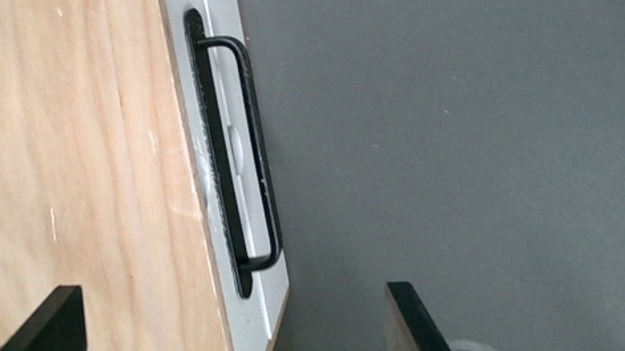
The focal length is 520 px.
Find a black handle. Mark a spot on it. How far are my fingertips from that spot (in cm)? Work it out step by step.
Where the fingertips would meet: pixel (236, 317), depth ≈ 16.4 cm
Black handle: pixel (245, 263), depth ≈ 36.4 cm
Forward = object depth − fingertip depth = 36.4 − 16.4 = 20.0 cm
Right of the fingertips ≈ -0.6 cm
Down from the fingertips ≈ 3.8 cm
Total distance = √(forward² + right² + down²) = √(20.0² + (-0.6)² + 3.8²) = 20.4 cm
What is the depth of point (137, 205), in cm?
31.5
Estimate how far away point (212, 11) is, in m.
0.40
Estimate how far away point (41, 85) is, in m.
0.31
